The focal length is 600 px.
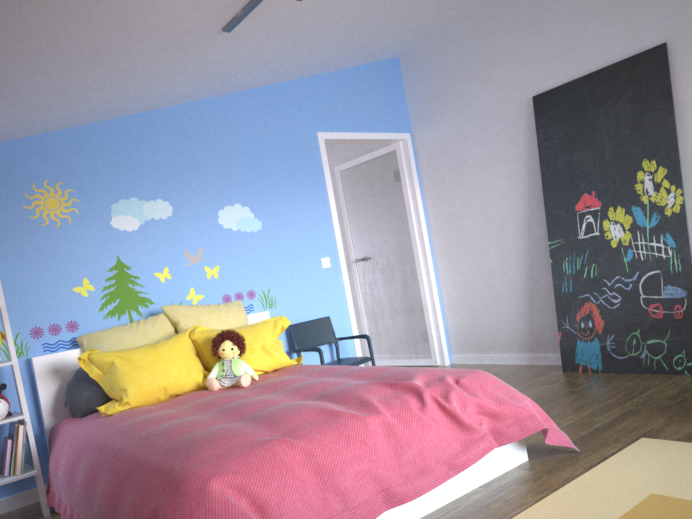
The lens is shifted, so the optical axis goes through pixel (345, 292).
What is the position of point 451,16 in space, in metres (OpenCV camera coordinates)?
(0.81, -2.10, 4.56)

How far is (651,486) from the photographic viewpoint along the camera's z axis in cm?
216

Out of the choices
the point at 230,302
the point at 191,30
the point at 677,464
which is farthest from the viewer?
the point at 230,302

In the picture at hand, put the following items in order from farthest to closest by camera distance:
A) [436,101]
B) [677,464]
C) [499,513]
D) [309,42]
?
[436,101] > [309,42] > [677,464] > [499,513]

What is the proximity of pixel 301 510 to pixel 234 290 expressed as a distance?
8.30 ft

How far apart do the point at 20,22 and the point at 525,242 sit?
366 centimetres

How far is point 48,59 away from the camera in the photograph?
2.51 meters

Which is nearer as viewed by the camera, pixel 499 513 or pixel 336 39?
pixel 499 513

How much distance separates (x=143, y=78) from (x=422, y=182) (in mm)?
2833

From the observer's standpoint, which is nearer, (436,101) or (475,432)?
(475,432)

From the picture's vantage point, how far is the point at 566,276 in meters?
4.25

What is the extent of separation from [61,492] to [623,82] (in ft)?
13.2

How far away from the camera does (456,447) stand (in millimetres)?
2296

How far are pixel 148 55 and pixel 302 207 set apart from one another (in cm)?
191

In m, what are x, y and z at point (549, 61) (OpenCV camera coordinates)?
(1.45, -1.65, 4.28)

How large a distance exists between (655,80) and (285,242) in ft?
8.76

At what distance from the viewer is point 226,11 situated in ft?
8.91

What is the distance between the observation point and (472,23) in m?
4.74

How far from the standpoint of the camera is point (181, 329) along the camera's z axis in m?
3.65

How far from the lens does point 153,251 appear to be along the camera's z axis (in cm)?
391

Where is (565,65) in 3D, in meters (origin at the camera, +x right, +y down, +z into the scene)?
(1.53, -1.59, 4.19)

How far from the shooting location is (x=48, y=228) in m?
3.54
